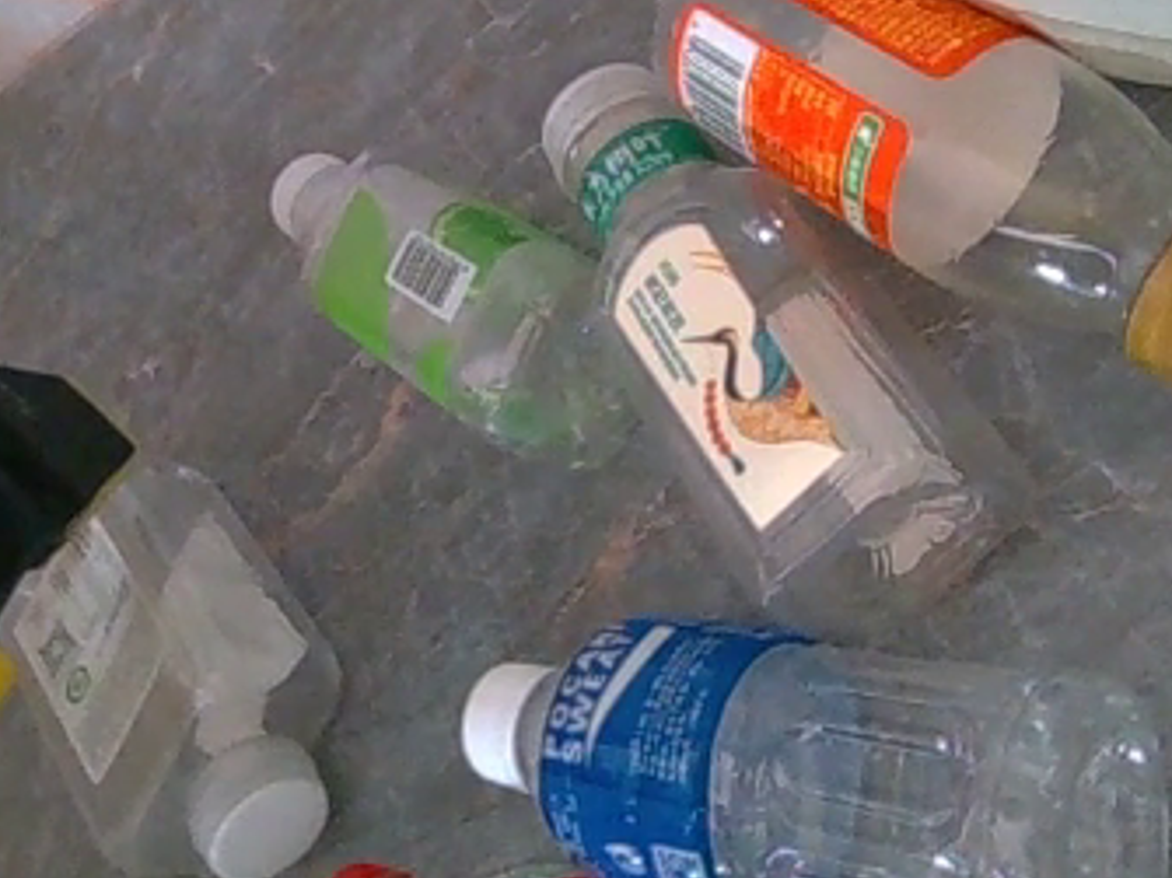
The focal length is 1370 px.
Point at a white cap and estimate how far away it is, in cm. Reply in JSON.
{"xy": [505, 687], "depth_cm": 33.6}
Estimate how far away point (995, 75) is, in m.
0.288
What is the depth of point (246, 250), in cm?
55.8
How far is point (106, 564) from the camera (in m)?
0.470
